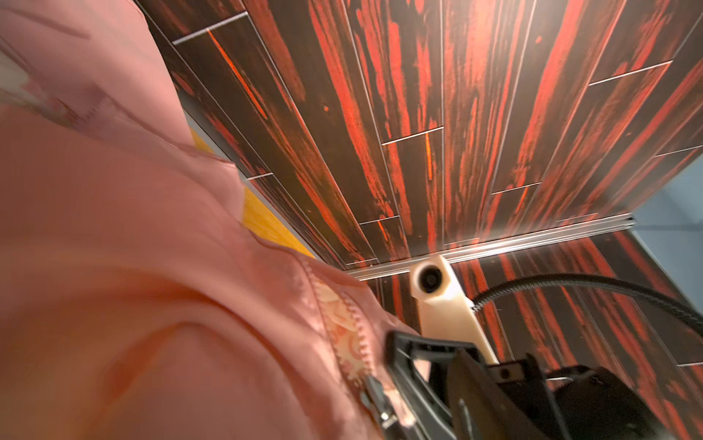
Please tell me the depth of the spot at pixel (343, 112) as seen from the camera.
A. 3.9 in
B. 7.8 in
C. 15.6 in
C
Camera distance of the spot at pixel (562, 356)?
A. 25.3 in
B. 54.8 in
A
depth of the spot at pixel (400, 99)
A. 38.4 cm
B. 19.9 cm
A
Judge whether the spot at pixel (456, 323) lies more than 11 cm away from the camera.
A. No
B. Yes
B
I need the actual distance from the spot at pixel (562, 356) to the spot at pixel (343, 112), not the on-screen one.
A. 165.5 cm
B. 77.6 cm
B
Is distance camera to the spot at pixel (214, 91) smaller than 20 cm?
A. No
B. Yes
A
